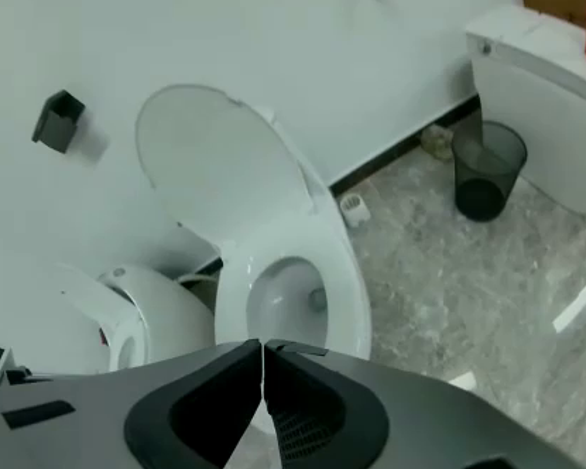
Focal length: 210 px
### Please verify whether the lens is less than 45 cm from the spot at pixel (398, 95). Reply YES or NO.
NO

### Checking: how far is the spot at pixel (236, 61) from my camera right now?
Around 53.9 cm.

### Verify: the spot at pixel (192, 341) has smaller depth from the camera than the spot at pixel (319, 228). Reply YES or NO.
NO

### Give me the depth of the spot at pixel (113, 242).
Looks like 88.4 cm.

### Find the distance between the spot at pixel (89, 277) and the camera.
Roughly 57.2 cm from the viewpoint.

### Distance from camera to the spot at pixel (157, 105): does it exceed 20 cm? Reply YES or NO.
YES

